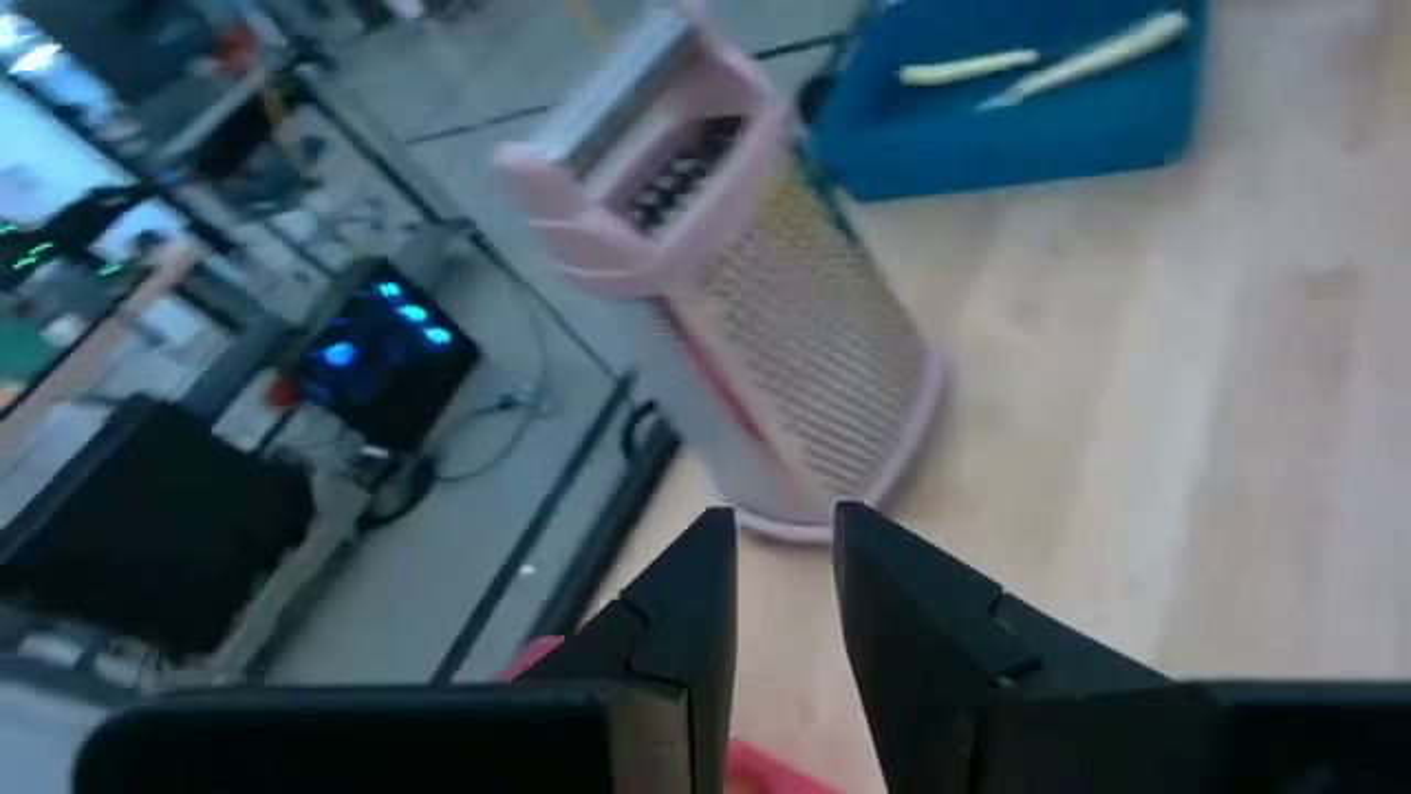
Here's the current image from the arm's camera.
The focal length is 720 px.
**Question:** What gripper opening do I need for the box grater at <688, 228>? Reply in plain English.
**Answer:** Around 11.0 cm across.

